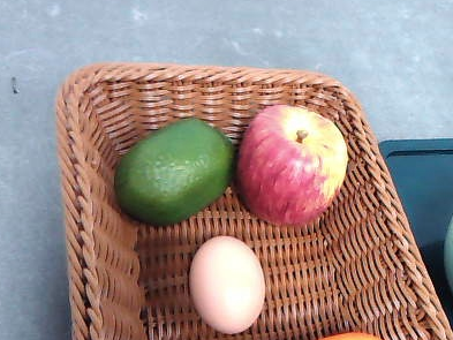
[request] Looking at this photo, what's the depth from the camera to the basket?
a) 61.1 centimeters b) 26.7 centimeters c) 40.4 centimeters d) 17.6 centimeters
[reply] b
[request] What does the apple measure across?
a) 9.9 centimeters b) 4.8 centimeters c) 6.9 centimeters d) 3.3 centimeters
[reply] c
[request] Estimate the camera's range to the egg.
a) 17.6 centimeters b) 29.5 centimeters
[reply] b
